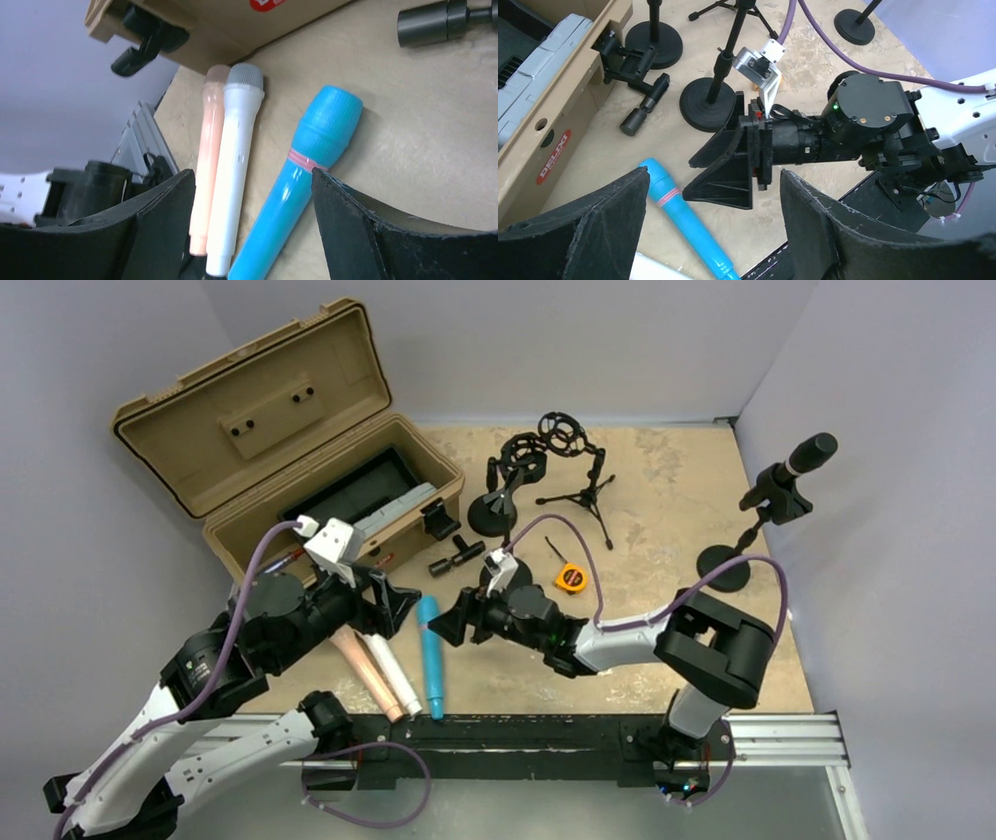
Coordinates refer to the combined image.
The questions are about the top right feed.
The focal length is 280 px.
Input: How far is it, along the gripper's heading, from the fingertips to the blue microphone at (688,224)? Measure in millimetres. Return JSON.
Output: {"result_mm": 80}
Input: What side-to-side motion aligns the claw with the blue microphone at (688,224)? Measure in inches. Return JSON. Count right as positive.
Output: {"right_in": -2}
